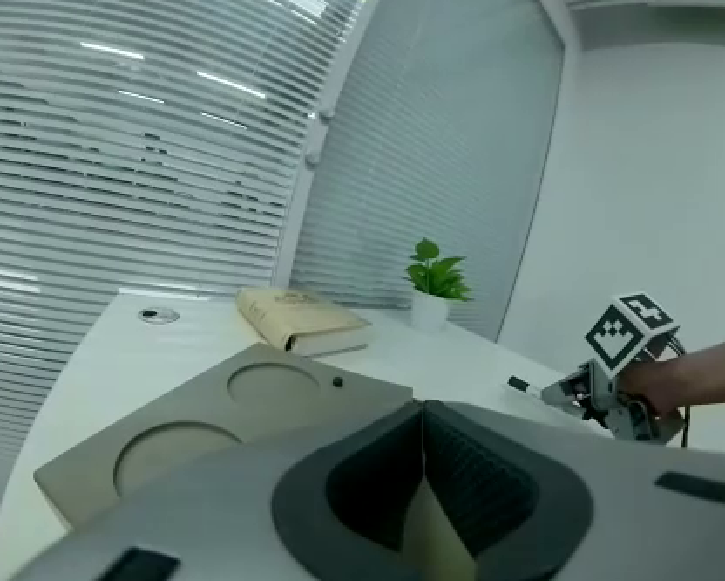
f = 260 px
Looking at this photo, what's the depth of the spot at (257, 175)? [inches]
Approximately 19.7 inches.
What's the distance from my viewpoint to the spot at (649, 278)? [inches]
About 28.6 inches.
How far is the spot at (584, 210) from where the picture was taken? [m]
It's about 0.930 metres away.
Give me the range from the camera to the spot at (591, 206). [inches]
Estimated at 35.8 inches.
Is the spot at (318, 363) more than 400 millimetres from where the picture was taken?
No.
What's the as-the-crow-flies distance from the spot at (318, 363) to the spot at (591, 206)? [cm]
That's roughly 136.3 centimetres.
